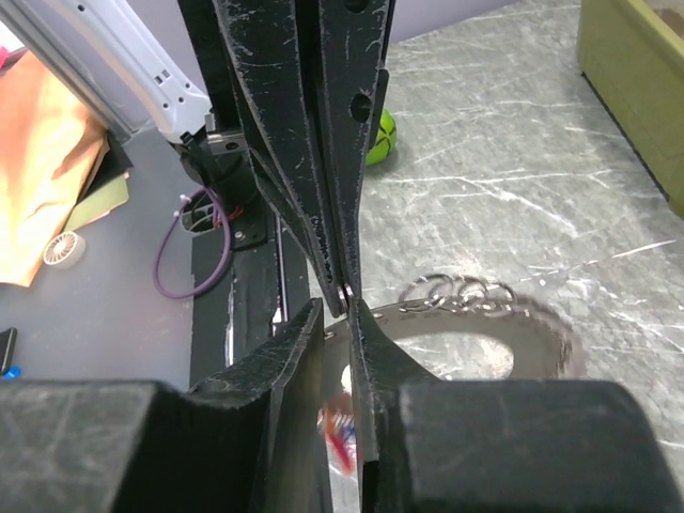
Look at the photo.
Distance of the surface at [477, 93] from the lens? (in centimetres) around 61.7 centimetres
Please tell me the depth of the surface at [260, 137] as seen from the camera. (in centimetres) around 16.5 centimetres
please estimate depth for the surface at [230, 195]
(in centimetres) around 59.0 centimetres
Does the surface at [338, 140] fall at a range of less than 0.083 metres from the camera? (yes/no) no
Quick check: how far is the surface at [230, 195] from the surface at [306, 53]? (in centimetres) around 48.3 centimetres
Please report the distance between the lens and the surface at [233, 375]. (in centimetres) around 8.1 centimetres
